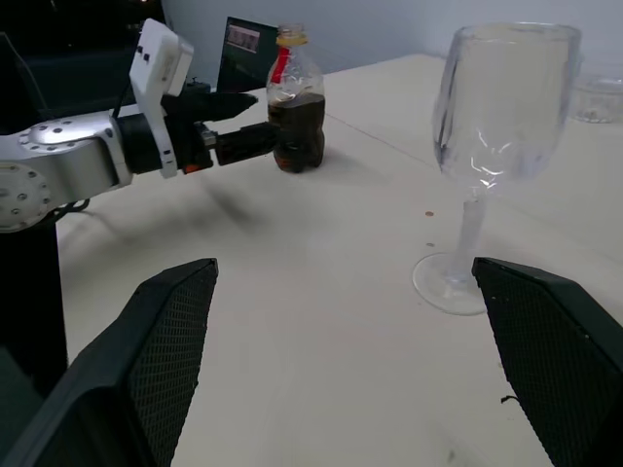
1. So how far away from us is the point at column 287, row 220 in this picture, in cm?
36 centimeters or so.
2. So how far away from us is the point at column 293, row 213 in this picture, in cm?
37 centimeters or so.
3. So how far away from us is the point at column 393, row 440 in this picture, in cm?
20 centimeters or so.
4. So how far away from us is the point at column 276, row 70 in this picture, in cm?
38 centimeters or so.
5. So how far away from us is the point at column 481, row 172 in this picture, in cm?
21 centimeters or so.
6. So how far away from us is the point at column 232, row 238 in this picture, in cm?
34 centimeters or so.
